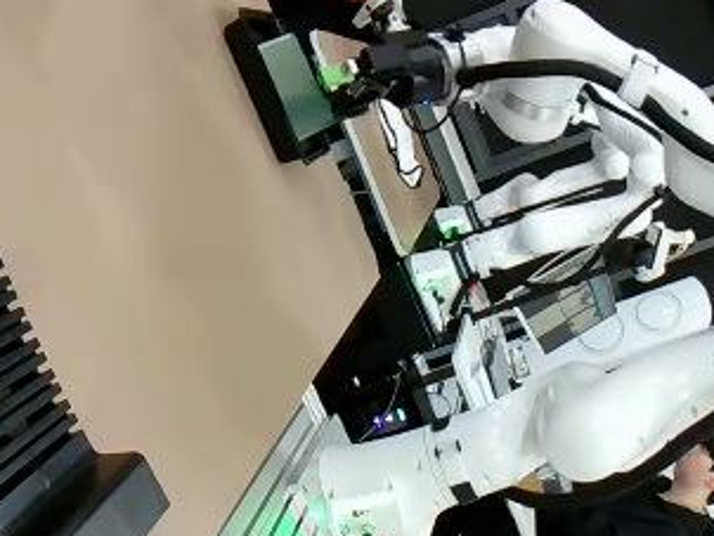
Question: Tell me how far into the scene the spot at pixel x=98, y=79 sits, measured from the camera. Round it.
Answer: 58 cm

Question: Which is closer: the spot at pixel x=140, y=419, the spot at pixel x=448, y=234?
Answer: the spot at pixel x=140, y=419

Question: Find the depth of the spot at pixel x=10, y=397. Round it.
Answer: 34 cm

Question: distance camera the spot at pixel x=221, y=331
Round it.
Answer: 63 cm

Question: Which of these is closer to the viewer: the spot at pixel x=341, y=50 or the spot at pixel x=431, y=69?
Answer: the spot at pixel x=431, y=69

